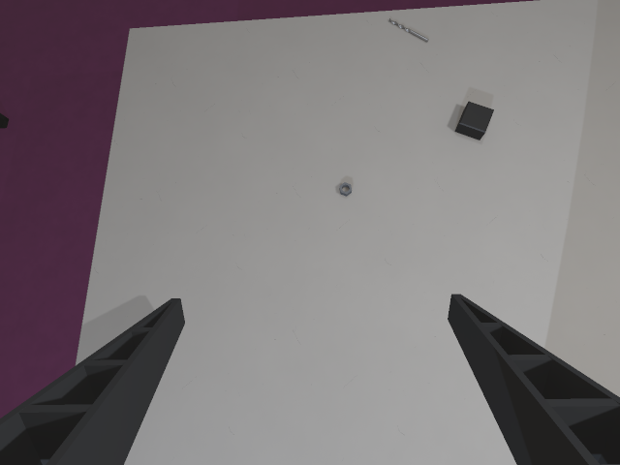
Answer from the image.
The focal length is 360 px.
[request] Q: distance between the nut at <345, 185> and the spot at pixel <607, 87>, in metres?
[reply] Approx. 0.333 m.
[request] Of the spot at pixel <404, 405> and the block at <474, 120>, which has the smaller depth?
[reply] The spot at pixel <404, 405>.
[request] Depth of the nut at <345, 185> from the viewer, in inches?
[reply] Approx. 16.1 in.
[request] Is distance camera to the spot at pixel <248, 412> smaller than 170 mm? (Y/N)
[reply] N.
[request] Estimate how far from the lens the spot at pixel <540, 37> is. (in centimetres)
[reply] Approx. 45.4 cm.
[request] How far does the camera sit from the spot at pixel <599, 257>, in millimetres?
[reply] Approx. 373 mm.
